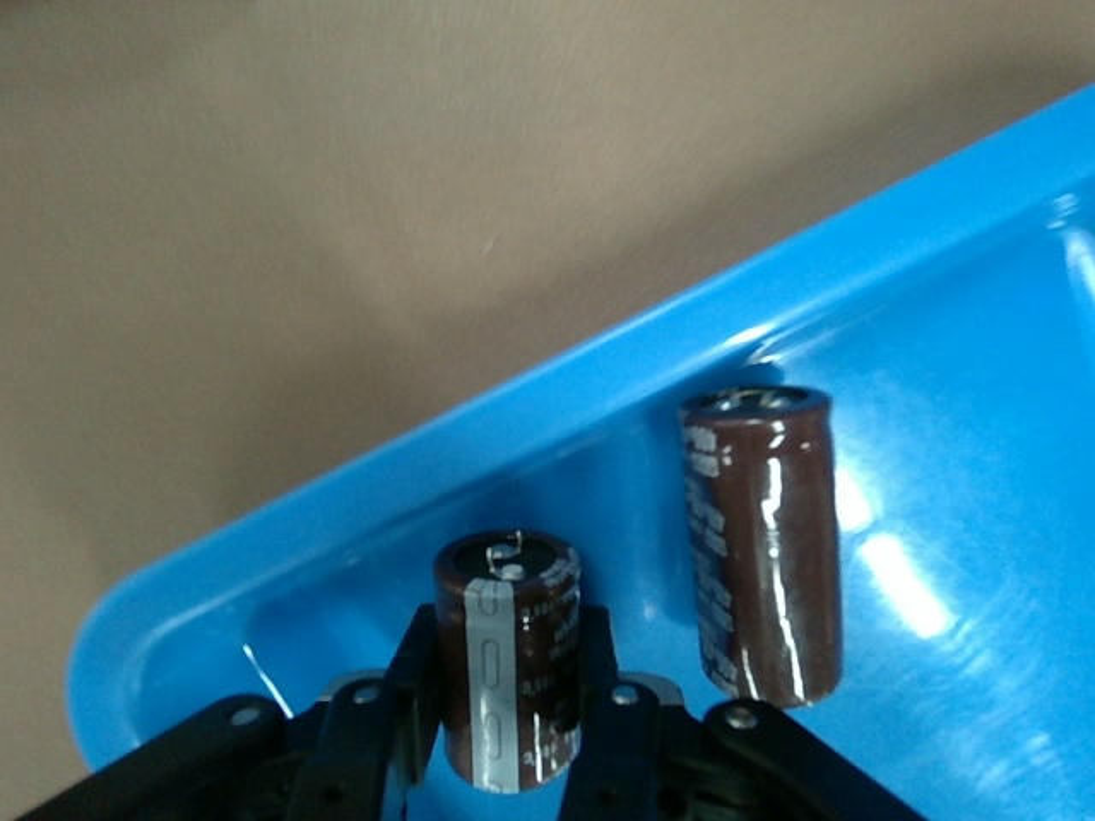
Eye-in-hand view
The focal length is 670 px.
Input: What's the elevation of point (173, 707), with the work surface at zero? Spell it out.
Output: Two centimetres
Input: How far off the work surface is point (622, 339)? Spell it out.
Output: Three centimetres
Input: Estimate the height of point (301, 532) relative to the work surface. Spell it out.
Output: Three centimetres
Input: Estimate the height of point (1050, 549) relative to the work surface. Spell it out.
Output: Zero centimetres
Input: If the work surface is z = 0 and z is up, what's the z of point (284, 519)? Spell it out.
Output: Three centimetres
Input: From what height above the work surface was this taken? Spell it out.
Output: Fifteen centimetres
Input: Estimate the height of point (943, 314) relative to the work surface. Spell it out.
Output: Zero centimetres
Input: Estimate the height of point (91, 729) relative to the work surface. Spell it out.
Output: Three centimetres
